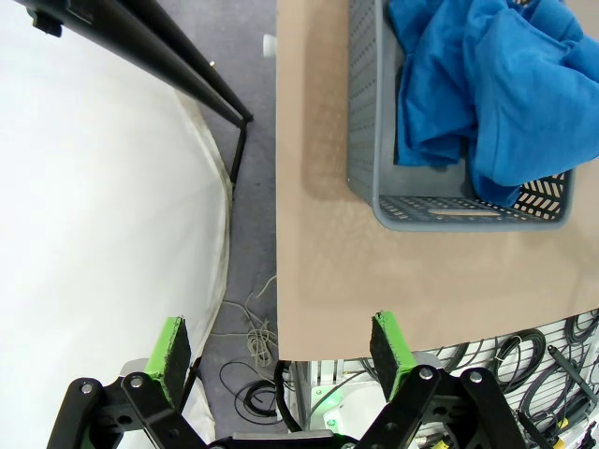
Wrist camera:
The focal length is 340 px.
Which is further into the scene, the surface at (344, 234) or the surface at (407, 435)?

The surface at (344, 234).

What's the depth to the surface at (30, 296)? Use mm.

270 mm.

How do the surface at (366, 50) and the surface at (399, 311) compare, which is closer to the camera?

The surface at (366, 50).

In terms of distance from the camera, does the surface at (319, 142) exceed the surface at (265, 245)? Write 1 for yes and 0 for no.

0

Could you work out the distance between the surface at (407, 435) and the surface at (265, 245)? Use mm.

1234 mm.

What distance is there between the surface at (366, 50) and the surface at (399, 311)? Use mm.

305 mm.

What's the distance between the surface at (319, 142) and the surface at (344, 234)? Use mm.

105 mm.

